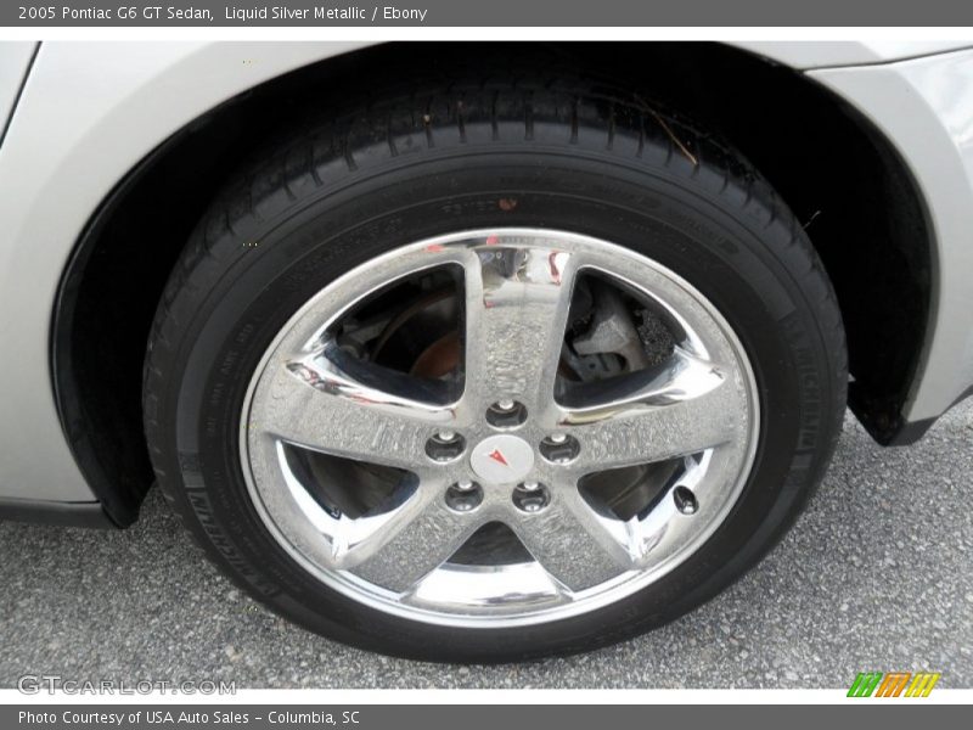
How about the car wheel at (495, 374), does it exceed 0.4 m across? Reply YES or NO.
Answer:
YES
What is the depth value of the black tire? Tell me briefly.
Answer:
I'd say 1.087 m.
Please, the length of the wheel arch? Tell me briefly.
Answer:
I'd put the wheel arch at 0.803 m.
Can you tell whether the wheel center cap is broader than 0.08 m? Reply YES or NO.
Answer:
NO
